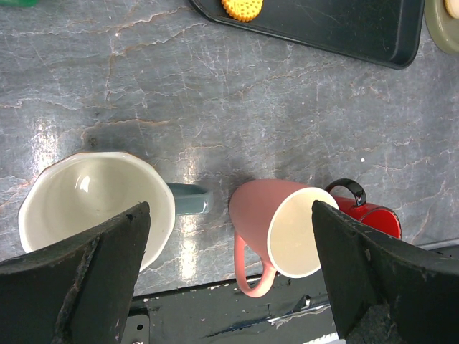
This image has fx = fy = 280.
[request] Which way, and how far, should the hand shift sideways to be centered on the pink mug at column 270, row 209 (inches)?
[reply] right: 1.3 inches
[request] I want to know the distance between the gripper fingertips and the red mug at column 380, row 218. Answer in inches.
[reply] around 9.7 inches
